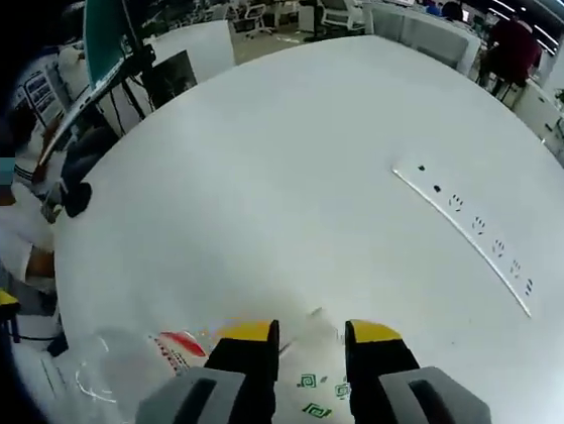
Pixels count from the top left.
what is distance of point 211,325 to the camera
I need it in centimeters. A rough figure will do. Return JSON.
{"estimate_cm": 18}
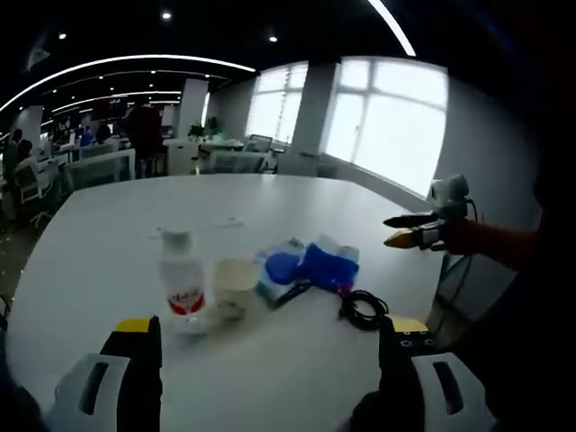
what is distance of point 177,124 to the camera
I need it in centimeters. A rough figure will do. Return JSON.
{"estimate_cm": 408}
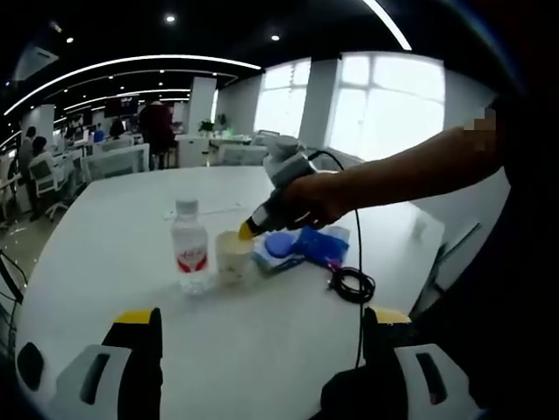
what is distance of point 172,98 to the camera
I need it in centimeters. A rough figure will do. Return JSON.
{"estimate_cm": 415}
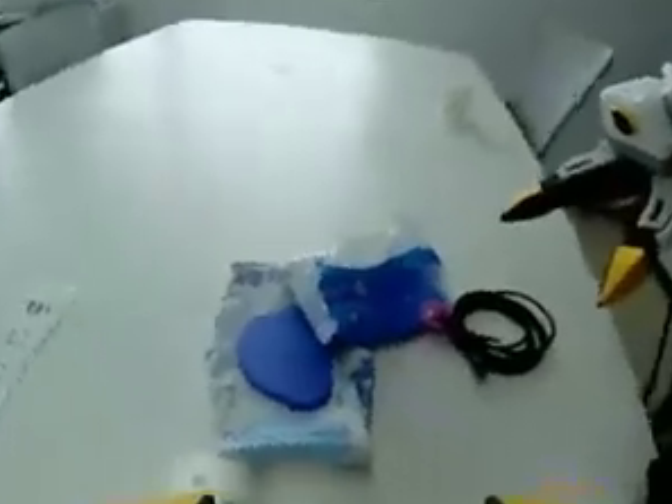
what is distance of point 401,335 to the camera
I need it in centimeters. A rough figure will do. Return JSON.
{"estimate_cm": 41}
